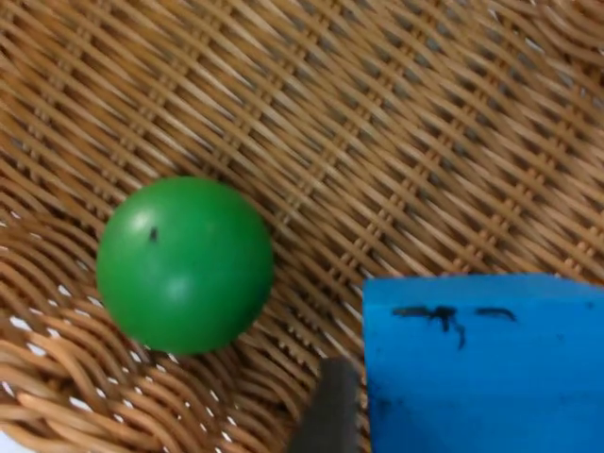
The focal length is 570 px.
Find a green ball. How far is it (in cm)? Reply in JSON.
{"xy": [185, 255], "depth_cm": 13.4}
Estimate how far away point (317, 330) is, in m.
0.170
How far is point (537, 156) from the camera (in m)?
0.164
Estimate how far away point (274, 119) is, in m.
0.170
